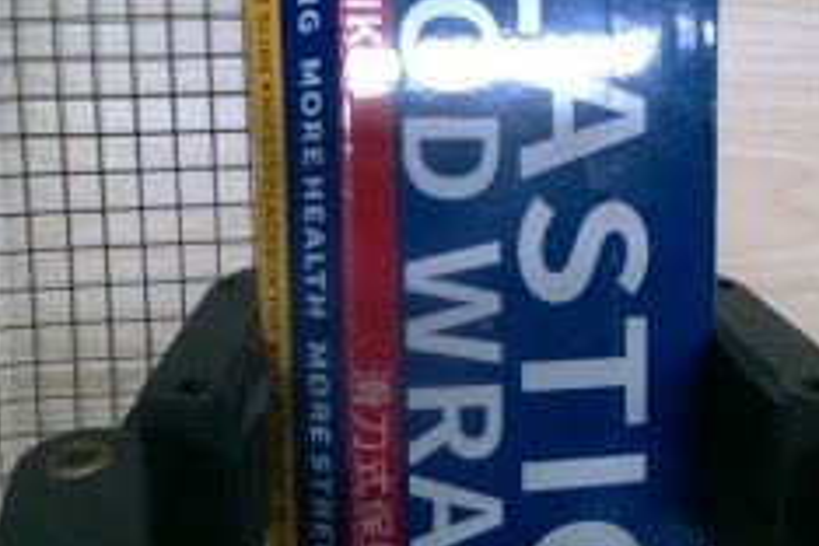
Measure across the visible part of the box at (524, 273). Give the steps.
Real span ≈ 4.7 cm
Edges: (264, 273), (712, 273)
Span in the image = 712 - 264 = 448 px
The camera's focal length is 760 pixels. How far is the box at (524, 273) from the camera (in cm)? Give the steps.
Depth = focal length × real span / span in the image = 760 × 4.7 / 448 = 8.0 cm
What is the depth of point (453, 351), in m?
0.076
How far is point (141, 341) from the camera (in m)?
0.268
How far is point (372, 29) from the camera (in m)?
0.074
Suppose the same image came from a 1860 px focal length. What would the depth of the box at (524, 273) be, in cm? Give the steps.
Depth = focal length × real span / span in the image = 1860 × 4.7 / 448 = 19.5 cm
